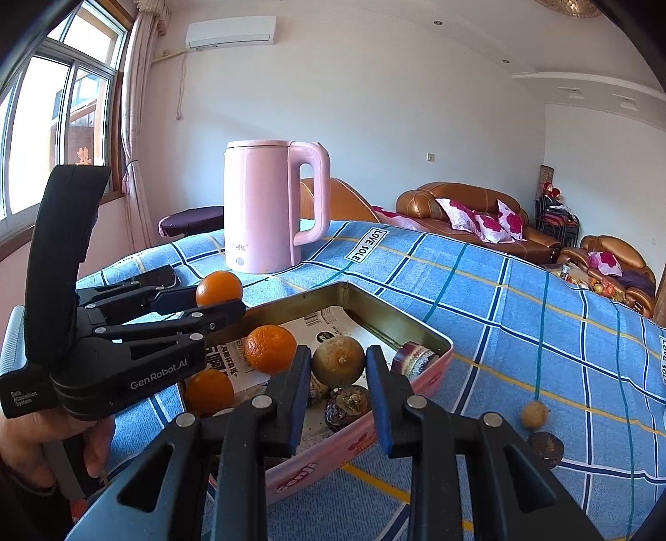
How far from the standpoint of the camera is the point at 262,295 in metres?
0.332

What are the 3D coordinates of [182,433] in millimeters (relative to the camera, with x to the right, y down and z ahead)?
(-43, 41, 53)

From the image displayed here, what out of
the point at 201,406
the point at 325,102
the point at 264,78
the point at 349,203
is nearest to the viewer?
the point at 201,406

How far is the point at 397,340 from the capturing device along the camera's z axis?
247 mm

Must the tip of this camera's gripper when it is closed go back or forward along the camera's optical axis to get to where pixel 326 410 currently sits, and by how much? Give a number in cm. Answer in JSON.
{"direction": "forward", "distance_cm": 4.0}

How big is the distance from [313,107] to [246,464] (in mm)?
2420

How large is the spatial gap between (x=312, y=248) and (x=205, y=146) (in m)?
1.969

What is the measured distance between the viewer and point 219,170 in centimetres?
185.4

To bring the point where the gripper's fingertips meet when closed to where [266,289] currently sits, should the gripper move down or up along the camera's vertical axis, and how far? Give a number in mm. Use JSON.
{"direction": "up", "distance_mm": 32}

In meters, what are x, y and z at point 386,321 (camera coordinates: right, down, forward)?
(0.050, 0.035, 0.252)

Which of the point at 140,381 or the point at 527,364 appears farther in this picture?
the point at 527,364

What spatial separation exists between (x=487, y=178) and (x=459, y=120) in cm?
84.2

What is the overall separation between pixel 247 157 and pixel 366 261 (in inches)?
9.71

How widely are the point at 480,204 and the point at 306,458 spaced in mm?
2986

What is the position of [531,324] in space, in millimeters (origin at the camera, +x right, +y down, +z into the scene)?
(253, 50, 257)

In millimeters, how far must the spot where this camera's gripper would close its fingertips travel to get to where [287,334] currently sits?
95

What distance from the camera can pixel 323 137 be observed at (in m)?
1.998

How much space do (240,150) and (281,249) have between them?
0.173 m

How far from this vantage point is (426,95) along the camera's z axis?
2.015 metres

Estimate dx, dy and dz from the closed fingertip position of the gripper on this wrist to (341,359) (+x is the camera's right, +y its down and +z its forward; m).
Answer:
(0.001, -0.004, -0.018)

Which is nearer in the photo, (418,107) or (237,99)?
(237,99)

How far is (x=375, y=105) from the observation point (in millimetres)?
1964

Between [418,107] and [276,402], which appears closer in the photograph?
[276,402]

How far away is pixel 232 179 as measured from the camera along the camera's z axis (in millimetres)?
352

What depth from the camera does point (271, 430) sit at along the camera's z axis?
6.5 cm

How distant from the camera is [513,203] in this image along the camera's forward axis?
2.578m

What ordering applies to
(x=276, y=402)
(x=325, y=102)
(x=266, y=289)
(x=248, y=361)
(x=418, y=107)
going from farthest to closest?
(x=418, y=107) > (x=325, y=102) > (x=266, y=289) > (x=248, y=361) > (x=276, y=402)
